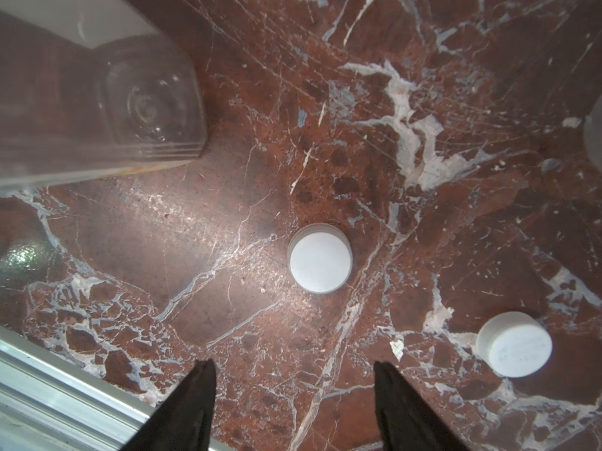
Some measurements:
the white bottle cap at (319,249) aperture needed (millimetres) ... 39
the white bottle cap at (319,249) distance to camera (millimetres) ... 153
